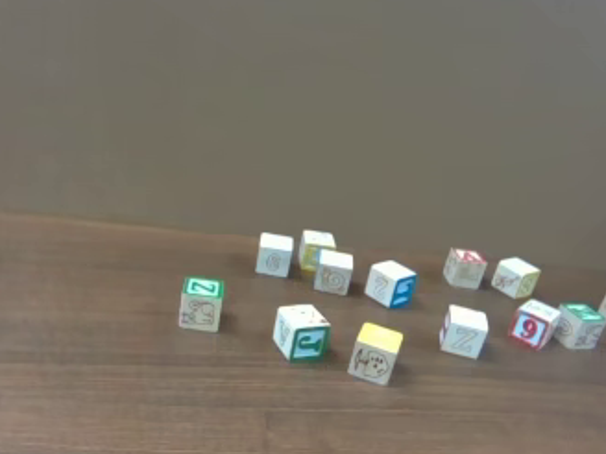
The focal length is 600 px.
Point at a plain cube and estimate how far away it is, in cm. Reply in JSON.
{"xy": [377, 346], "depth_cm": 42.4}
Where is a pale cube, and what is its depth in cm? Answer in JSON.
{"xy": [200, 310], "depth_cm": 45.3}
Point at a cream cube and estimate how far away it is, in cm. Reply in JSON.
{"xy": [462, 331], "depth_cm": 47.5}
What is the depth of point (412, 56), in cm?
55.6
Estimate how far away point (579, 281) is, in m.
0.663
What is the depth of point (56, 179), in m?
0.583
